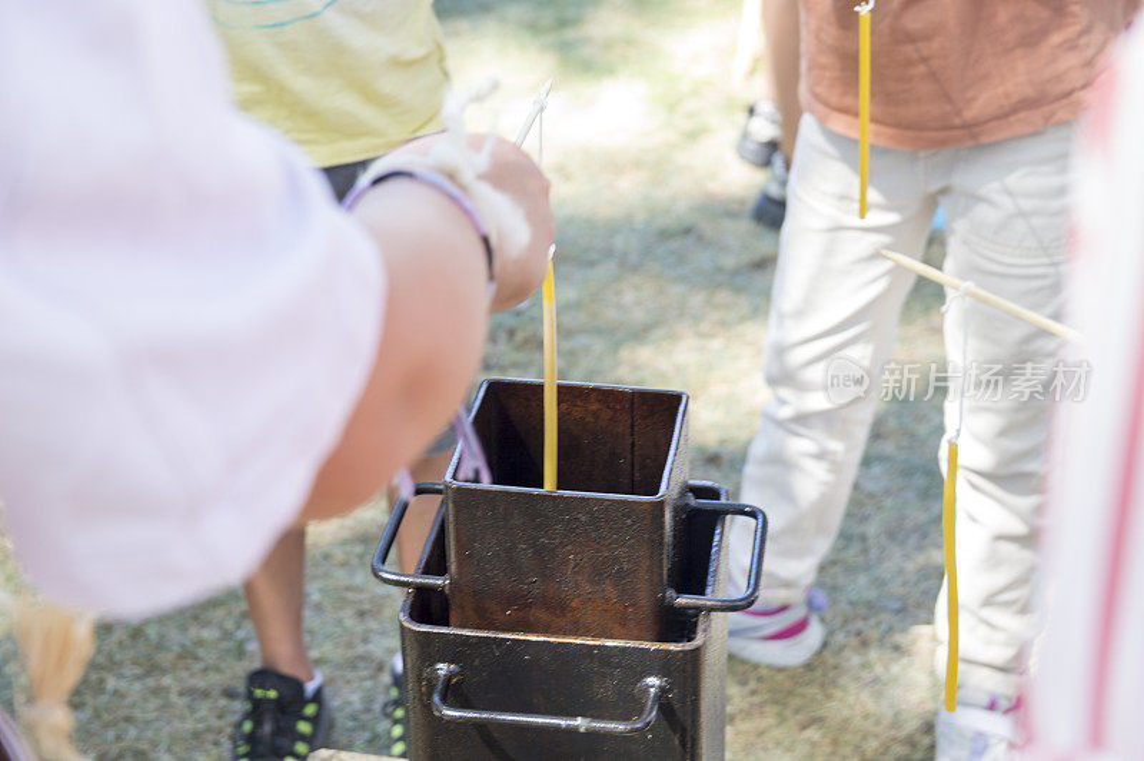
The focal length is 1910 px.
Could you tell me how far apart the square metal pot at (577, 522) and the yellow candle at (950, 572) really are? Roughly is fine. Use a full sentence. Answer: A string stretched from the square metal pot at (577, 522) to the yellow candle at (950, 572) would measure 1 ft.
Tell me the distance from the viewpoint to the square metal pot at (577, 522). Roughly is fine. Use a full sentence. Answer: The square metal pot at (577, 522) sits 4 ft from the camera.
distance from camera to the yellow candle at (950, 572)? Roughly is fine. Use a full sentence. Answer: The yellow candle at (950, 572) appears at a camera distance of 5 ft.
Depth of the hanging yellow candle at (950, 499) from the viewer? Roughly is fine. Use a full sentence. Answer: Measured from the camera, the hanging yellow candle at (950, 499) is 5 ft away.
